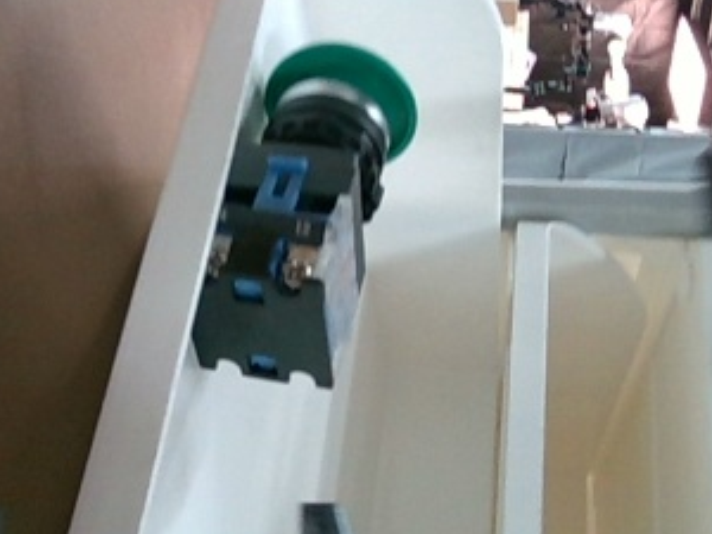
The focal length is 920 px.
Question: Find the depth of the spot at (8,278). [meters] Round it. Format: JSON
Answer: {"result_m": 0.26}

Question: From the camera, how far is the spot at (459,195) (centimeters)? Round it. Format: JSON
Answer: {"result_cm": 34}

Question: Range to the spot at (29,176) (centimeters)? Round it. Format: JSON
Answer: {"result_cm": 27}

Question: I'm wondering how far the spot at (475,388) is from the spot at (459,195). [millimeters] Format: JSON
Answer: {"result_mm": 68}

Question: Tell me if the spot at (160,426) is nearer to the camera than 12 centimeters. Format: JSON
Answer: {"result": false}

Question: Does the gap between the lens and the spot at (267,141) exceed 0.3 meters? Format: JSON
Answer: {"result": false}

